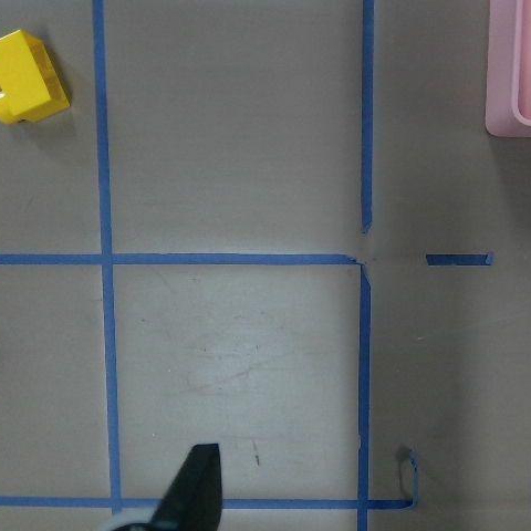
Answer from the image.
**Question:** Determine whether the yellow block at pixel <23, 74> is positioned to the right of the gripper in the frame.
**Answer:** nope

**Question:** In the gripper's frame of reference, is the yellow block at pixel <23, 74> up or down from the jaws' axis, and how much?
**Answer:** Go 18.8 cm up.

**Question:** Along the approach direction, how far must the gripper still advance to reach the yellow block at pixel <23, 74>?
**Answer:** 29.1 cm in the pointing direction.

